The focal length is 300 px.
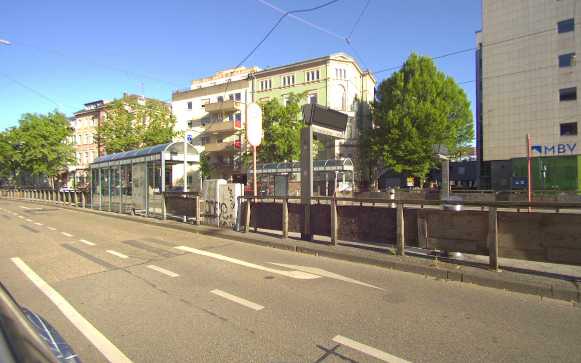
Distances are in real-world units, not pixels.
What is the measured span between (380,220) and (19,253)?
25.6 feet

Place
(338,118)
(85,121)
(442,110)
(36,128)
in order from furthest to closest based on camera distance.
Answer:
(85,121) → (36,128) → (442,110) → (338,118)

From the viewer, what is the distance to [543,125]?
99.8 feet

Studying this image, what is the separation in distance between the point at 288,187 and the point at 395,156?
54.4ft

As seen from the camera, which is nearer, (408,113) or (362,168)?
(408,113)

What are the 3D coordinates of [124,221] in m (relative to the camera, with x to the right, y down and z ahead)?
(-6.60, 1.64, 12.32)

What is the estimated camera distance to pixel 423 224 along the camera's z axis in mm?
5312

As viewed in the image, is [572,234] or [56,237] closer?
[572,234]

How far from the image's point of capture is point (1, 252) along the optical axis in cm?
689

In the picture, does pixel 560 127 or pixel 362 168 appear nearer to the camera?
pixel 560 127

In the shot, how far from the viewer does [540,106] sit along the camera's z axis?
30568mm

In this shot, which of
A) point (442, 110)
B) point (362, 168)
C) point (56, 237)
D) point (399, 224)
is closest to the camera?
point (399, 224)

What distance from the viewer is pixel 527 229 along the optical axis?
4.34m

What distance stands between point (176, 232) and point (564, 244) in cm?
883

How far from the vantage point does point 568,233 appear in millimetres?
4085

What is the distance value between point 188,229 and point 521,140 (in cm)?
3589

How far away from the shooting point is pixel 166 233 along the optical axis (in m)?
9.26

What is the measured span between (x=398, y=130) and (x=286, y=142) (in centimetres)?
1085

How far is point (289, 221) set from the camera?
7.33 metres

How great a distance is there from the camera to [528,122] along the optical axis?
102 feet

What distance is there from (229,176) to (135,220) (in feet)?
100

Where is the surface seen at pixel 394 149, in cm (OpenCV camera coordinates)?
(1051, -288, 2915)

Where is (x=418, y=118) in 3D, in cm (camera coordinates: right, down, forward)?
(1234, -560, 2822)
